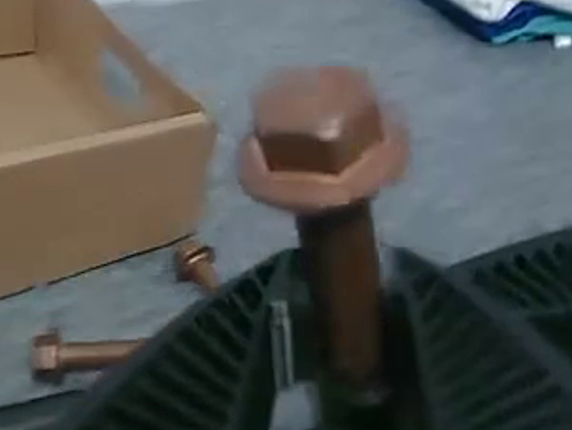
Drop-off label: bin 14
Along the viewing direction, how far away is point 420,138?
51.6 centimeters.
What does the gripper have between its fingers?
A copper-coloured hex bolt
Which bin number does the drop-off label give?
Bin 14
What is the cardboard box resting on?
The cardboard box is resting on a grey surface.
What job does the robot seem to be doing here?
Picking up bolts
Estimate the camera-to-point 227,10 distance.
60.8 centimeters.
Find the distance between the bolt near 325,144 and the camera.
9.8 centimeters.
